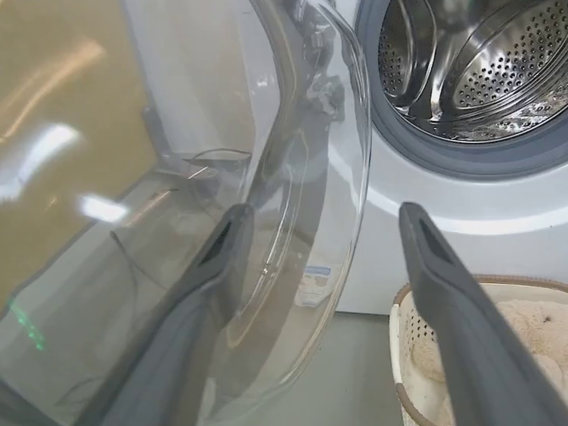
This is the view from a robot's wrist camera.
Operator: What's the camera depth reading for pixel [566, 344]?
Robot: 44 cm.
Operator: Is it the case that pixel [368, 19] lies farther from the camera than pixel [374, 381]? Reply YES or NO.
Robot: NO
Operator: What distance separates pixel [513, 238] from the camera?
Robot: Looks like 49 cm.
